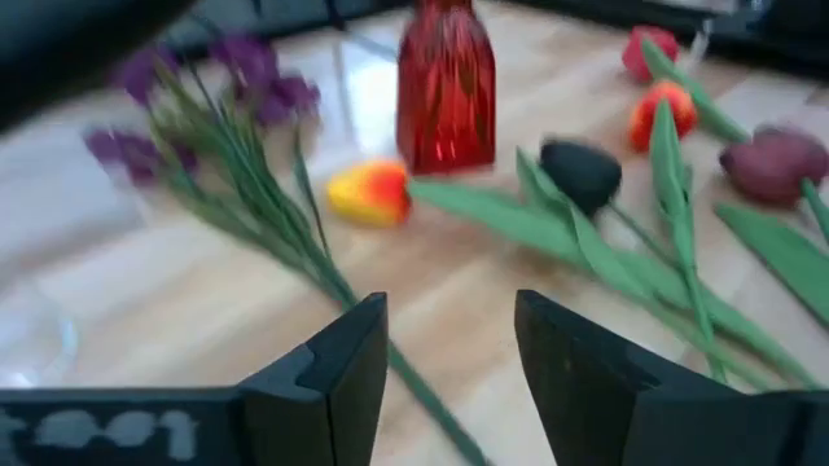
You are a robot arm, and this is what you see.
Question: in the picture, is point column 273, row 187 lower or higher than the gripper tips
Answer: higher

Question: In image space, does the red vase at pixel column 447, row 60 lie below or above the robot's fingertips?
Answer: above

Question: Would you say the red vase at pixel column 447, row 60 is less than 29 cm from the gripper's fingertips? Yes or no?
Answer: yes

